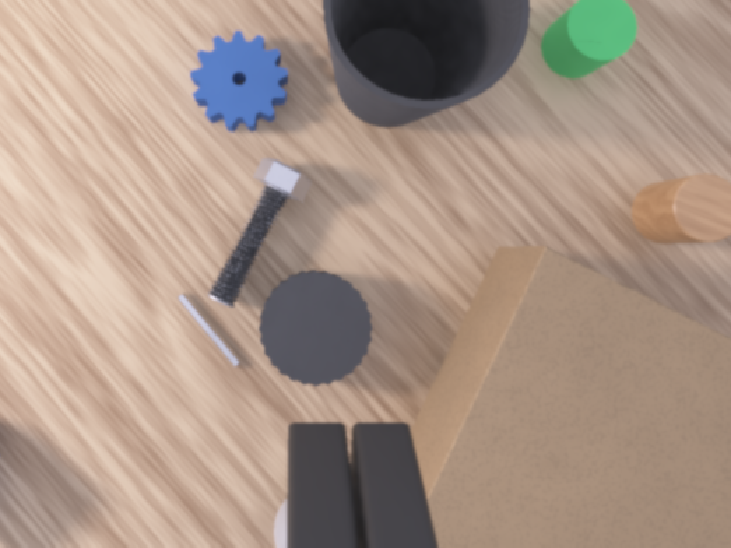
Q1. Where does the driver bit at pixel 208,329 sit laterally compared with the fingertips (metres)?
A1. 0.054 m to the left

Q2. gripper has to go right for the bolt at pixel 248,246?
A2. no

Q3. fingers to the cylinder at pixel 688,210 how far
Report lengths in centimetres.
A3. 25.9 cm

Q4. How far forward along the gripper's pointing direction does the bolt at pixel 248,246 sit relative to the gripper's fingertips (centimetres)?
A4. 19.5 cm

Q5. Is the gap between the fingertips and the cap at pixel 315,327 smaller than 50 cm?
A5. yes

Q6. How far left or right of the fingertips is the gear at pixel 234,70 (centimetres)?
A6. 4.1 cm to the left

